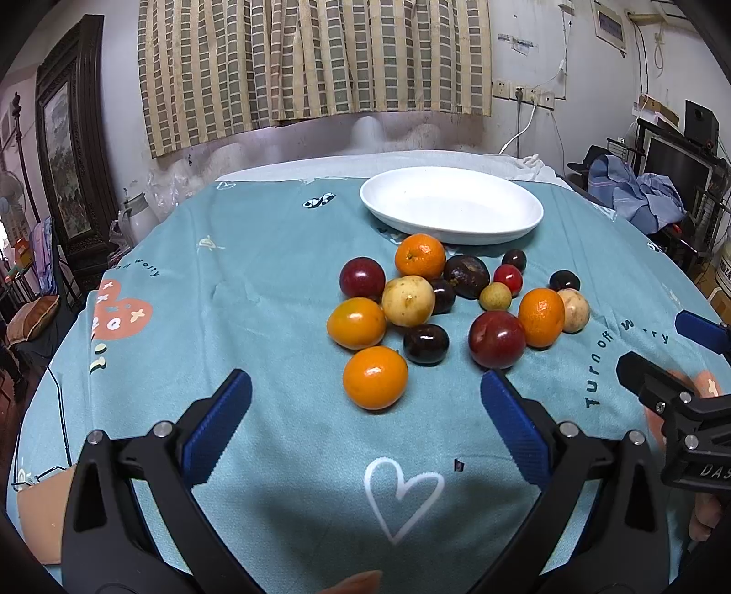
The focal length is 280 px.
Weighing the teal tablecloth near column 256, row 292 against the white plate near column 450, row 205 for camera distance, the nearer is the teal tablecloth.
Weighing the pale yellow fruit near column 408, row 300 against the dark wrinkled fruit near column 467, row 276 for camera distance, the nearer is the pale yellow fruit.
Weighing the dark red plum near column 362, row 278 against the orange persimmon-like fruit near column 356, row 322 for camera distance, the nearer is the orange persimmon-like fruit.
